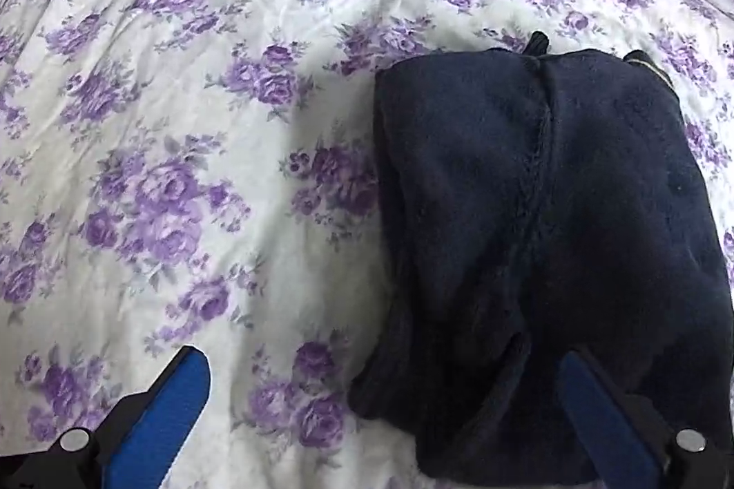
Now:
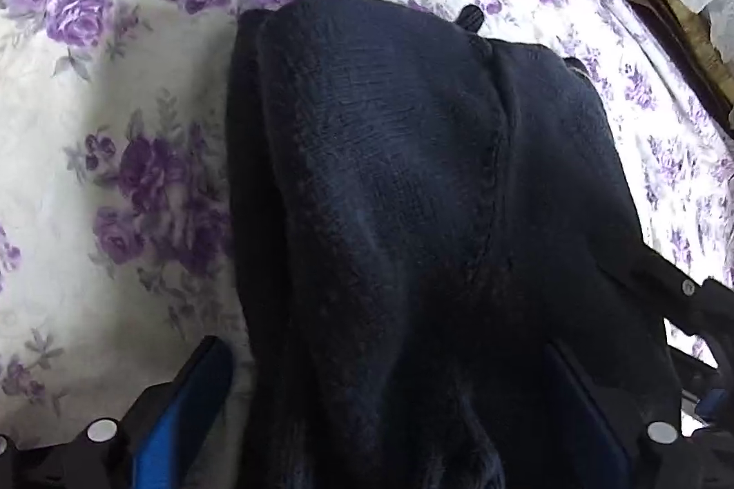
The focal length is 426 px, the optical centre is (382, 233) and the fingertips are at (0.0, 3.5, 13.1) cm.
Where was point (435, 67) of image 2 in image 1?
[497, 87]
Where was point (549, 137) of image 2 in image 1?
[597, 114]
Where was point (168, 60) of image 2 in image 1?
[336, 104]
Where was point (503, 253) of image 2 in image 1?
[547, 194]
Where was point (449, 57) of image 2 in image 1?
[507, 77]
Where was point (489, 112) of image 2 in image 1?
[536, 107]
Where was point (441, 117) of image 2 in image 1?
[498, 116]
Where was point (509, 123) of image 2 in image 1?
[552, 110]
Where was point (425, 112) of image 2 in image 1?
[486, 115]
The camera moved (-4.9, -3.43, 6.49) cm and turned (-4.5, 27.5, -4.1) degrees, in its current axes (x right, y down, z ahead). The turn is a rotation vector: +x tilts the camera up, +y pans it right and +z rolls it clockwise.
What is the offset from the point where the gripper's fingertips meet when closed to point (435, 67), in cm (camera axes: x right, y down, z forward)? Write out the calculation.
Match in image 1: (497, 87)
Lens distortion: small
Without the rotation = (497, 87) rotated by (4.5, -27.5, 4.1) degrees = (300, 52)
Disparity in x = 300 − 435 = -135 px
Pixels from centre = 300 − 382 = -82 px
Depth = (focal length × move right − pixels from centre × move ahead) ÷ disparity = (426 × (-4.9) − (-82) × 6.49) ÷ (-135) = (-2087.4 − (-532.18)) ÷ (-135) = -1555.22 ÷ (-135) = 11.5 cm
Right of the camera ≈ 1.5 cm
Down from the camera ≈ -4.8 cm
Offset = (right, down, depth) − fingertips = (1.5, -4.8, 11.5) − (0.0, 3.5, 13.1) = (1.5, -8.3, -1.6) cm
Would the fingertips close on that exact spot? no
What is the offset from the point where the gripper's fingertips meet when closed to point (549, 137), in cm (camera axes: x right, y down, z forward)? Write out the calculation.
Match in image 1: (597, 114)
Lens distortion: too large to triangulate
Depth by eye ≈ 14.0 cm
Right of the camera ≈ 6.0 cm
Down from the camera ≈ -3.4 cm
Offset = (right, down, depth) − fingertips = (6.0, -3.4, 14.0) − (0.0, 3.5, 13.1) = (6.0, -6.9, 0.9) cm
Would the fingertips close on that exact spot? no
